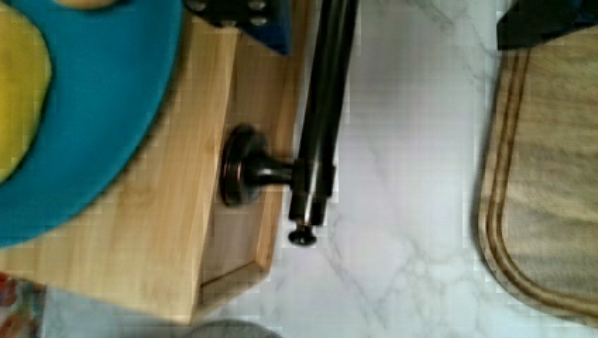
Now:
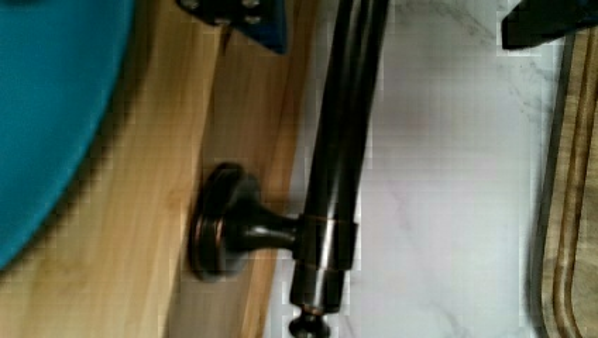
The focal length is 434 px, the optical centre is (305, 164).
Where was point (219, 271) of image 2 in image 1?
[240, 200]
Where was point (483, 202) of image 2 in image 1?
[439, 154]
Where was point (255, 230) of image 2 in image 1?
[264, 171]
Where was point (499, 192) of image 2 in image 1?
[452, 146]
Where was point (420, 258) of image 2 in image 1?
[391, 198]
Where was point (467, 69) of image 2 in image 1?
[430, 50]
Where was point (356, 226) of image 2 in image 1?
[334, 167]
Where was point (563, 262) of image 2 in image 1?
[496, 199]
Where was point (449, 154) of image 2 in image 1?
[414, 117]
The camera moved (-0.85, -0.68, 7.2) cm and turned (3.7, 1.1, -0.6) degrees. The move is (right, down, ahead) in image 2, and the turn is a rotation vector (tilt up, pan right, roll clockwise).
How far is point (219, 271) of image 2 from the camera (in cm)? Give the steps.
Match in image 1: (240, 200)
Lens distortion: small
Corrected for the turn = (240, 200) rotated by (-3.7, -1.1, 0.6) degrees = (230, 228)
Shift in y = 228 - 271 = -43 px
Pixels from centre = 228 - 164 = 64 px
Depth = (focal length * move down - pixels from centre * move ahead) / shift = (434 * (-0.68) - 64 * 7.2) / (-43) = (-295.12 - 460.8) / (-43) = -755.92 / (-43) = 17.6 cm
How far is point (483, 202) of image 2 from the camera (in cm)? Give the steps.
Match in image 1: (439, 154)
Lens distortion: small
Corrected for the turn = (439, 154) rotated by (-3.7, -1.1, 0.6) degrees = (430, 183)
Shift in x = 430 - 483 = -53 px
Pixels from centre = 430 - 305 = 125 px
Depth = (focal length * move right - pixels from centre * move ahead) / shift = (434 * (-0.85) - 125 * 7.2) / (-53) = (-368.9 - 900) / (-53) = -1268.9 / (-53) = 23.9 cm
